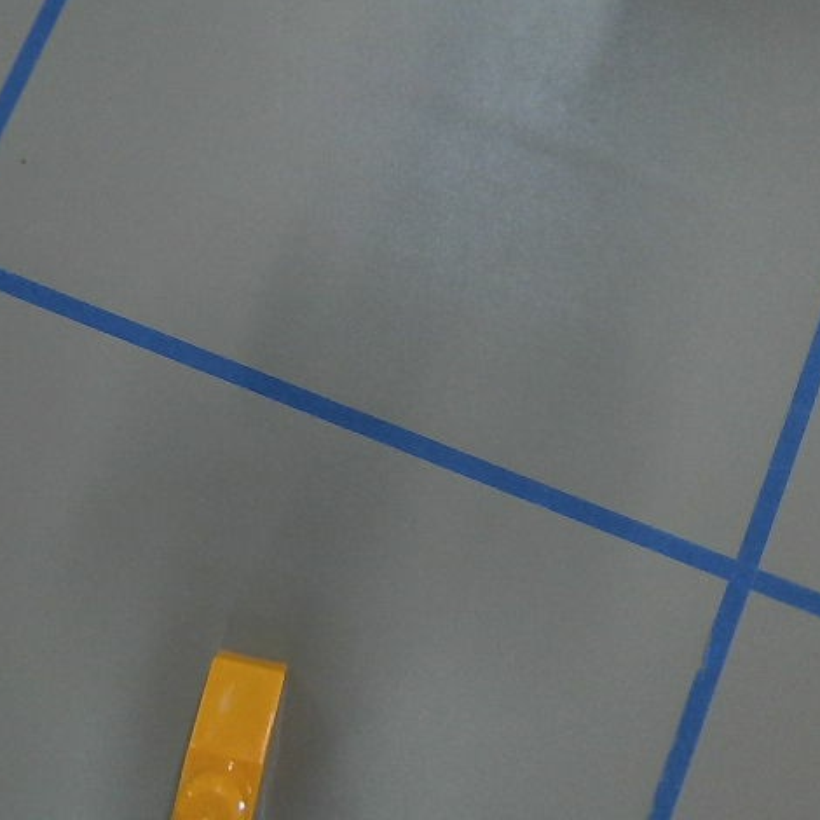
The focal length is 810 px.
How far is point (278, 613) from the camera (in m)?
0.361
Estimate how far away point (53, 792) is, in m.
0.354
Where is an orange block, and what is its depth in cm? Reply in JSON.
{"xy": [232, 733], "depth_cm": 32.5}
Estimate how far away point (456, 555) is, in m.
0.363
